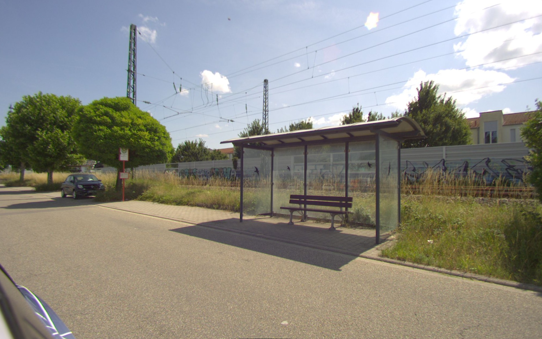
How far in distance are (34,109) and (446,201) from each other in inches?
1280

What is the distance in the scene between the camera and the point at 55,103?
2759 cm

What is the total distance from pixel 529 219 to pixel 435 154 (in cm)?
1994

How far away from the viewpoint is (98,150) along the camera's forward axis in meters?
15.1

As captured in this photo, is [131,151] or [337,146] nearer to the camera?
[337,146]

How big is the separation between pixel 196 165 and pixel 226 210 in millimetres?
35720

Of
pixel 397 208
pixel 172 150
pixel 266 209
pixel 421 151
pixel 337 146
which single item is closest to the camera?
pixel 397 208

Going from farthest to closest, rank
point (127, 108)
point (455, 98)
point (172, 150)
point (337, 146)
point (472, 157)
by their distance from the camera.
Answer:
point (455, 98) > point (472, 157) > point (172, 150) > point (127, 108) > point (337, 146)

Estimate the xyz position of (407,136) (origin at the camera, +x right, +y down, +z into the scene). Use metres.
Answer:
(3.51, -0.78, 7.02)

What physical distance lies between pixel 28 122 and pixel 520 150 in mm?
39141

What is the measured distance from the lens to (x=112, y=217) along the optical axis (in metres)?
10.1

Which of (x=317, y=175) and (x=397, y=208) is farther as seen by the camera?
(x=317, y=175)

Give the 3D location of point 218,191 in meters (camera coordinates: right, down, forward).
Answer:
(-2.11, 0.97, 12.21)

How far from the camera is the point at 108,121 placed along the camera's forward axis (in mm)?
15153

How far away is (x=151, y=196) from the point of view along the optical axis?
51.2 feet

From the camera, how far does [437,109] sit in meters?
24.5

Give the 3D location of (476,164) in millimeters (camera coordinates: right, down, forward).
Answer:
(15435, -258, 20748)

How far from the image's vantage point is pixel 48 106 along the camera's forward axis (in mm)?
26923

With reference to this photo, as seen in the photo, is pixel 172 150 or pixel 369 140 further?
pixel 172 150

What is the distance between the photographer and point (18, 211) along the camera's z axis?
12.6 meters

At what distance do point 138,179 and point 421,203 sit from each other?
19.9 meters

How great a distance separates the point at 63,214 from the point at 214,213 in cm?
616

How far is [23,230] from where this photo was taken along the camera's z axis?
779 centimetres
